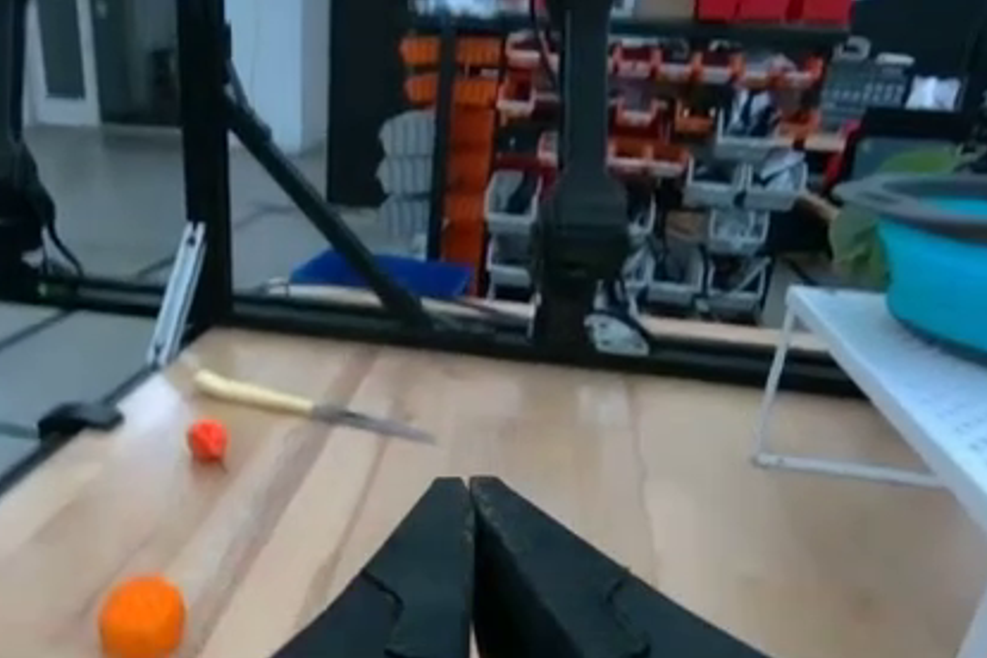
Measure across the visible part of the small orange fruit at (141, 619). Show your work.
Actual span ≈ 4.0 cm
Edge pixels: (98, 619), (184, 619)
Span in the image = 184 - 98 = 86 px
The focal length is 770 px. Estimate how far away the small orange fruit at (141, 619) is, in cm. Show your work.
Depth = focal length * actual span / span in the image = 770 * 4.0 / 86 = 35.8 cm
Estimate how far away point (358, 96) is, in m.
4.031
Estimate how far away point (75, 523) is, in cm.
48.0
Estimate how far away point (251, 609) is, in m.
0.413
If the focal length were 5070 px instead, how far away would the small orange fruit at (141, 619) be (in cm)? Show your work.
Depth = focal length * actual span / span in the image = 5070 * 4.0 / 86 = 235.8 cm
